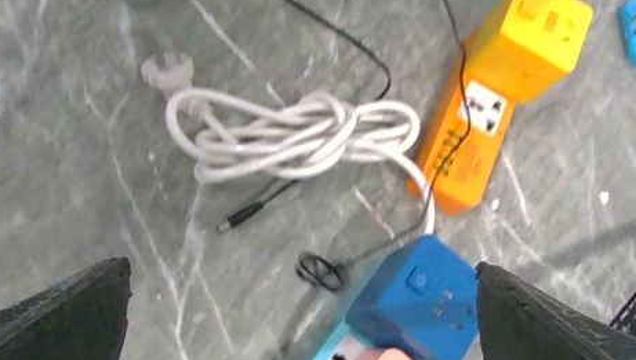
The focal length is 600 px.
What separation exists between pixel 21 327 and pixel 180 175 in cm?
32.0

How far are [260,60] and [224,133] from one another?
0.261 feet

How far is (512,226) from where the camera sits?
47.1cm

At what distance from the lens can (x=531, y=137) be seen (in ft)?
1.635

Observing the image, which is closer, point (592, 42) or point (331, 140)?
point (331, 140)

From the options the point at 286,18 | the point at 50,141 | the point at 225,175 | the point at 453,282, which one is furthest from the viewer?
the point at 286,18

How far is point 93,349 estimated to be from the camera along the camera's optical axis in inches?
4.94

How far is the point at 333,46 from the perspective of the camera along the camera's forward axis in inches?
18.62

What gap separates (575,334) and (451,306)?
0.829 ft

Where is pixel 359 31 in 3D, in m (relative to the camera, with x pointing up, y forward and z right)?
(0.119, 0.483, 0.033)

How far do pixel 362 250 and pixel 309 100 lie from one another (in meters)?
0.114

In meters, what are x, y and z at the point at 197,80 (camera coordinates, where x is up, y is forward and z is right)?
(0.072, 0.436, -0.087)

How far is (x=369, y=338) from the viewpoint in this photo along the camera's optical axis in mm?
372

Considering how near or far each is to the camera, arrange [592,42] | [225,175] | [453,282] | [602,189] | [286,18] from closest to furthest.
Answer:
[453,282] < [225,175] < [286,18] < [602,189] < [592,42]

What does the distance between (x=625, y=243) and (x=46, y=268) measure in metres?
0.447

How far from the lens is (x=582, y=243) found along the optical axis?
0.484 m

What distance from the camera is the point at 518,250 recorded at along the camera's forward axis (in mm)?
466

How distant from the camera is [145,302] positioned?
1.263 ft

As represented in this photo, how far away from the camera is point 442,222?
0.456 m

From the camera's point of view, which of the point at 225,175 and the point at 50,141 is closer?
the point at 225,175

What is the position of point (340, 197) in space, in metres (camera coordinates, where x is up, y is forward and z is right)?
(-0.013, 0.439, 0.016)

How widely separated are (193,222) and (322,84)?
14.5 centimetres

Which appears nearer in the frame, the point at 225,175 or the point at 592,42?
the point at 225,175
